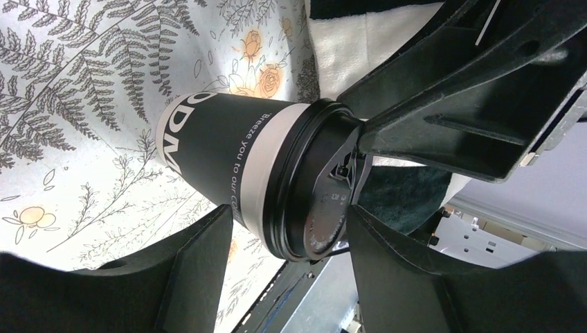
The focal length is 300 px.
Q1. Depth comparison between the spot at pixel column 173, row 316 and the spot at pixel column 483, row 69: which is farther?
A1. The spot at pixel column 483, row 69.

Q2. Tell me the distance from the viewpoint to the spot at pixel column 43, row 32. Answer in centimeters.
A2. Around 13.7 cm.

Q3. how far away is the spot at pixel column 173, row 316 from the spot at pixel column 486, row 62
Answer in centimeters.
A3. Around 14.8 cm.

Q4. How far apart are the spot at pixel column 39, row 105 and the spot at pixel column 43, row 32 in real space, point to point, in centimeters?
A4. Around 3.4 cm.

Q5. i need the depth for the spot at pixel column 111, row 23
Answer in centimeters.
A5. Around 15.8 cm.

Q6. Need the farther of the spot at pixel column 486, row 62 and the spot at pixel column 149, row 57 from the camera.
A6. The spot at pixel column 149, row 57.

